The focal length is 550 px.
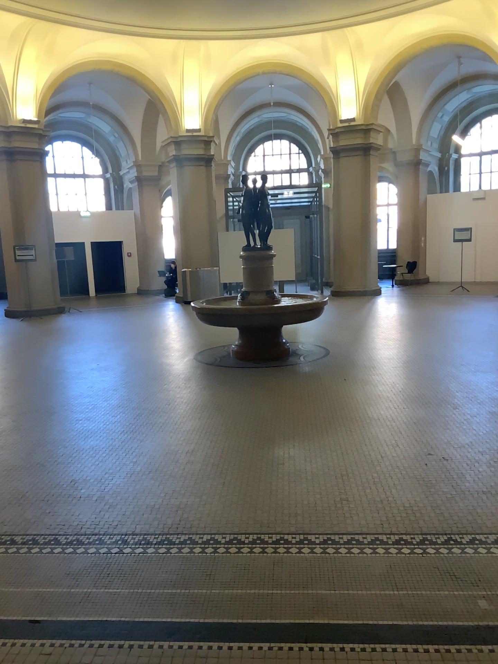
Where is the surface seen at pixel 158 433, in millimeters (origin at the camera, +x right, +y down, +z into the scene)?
(-761, 920, 4672)

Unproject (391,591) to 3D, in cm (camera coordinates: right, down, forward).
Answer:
(64, 118, 244)

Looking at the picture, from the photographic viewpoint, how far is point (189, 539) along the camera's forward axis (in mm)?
2949

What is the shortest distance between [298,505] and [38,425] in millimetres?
2711

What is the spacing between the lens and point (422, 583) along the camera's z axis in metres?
2.48

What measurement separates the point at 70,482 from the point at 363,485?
6.41ft

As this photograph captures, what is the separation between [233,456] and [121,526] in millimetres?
1185

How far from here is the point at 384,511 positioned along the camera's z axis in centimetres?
315

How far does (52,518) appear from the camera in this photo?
324 cm

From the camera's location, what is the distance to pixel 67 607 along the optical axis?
2416mm

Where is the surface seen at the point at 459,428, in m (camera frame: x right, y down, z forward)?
(1.71, 0.83, 4.45)

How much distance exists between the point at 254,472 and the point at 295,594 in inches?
54.6

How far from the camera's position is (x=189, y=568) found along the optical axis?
2686 mm

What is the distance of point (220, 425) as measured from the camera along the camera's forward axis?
4848 mm

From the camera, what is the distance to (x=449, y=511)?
311 centimetres

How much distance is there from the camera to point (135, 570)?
8.78ft
